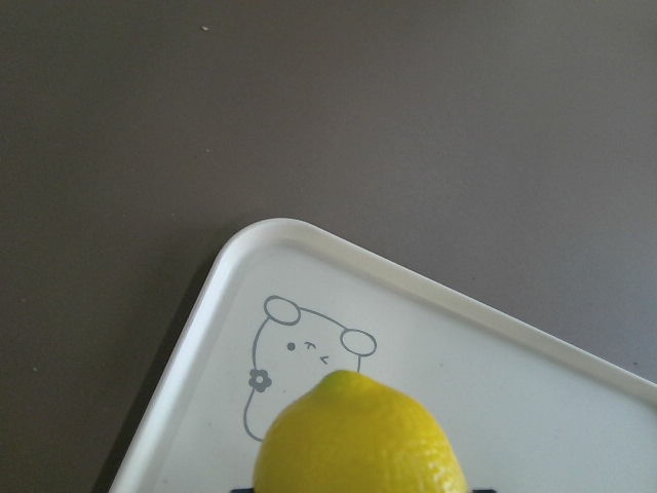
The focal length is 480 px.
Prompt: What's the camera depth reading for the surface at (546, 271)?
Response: 11.3 inches from the camera.

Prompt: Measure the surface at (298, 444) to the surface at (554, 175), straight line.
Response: ~9.9 inches

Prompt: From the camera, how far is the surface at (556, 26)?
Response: Looks like 13.7 inches.

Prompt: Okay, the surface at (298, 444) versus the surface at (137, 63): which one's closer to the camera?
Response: The surface at (298, 444), by the look of it.

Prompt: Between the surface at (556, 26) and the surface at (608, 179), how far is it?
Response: approx 4.7 inches

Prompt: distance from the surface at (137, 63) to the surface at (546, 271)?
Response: approx 10.1 inches

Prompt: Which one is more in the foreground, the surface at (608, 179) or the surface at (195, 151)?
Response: The surface at (195, 151), by the look of it.

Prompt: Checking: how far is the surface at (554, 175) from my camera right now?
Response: The surface at (554, 175) sits about 12.2 inches away.

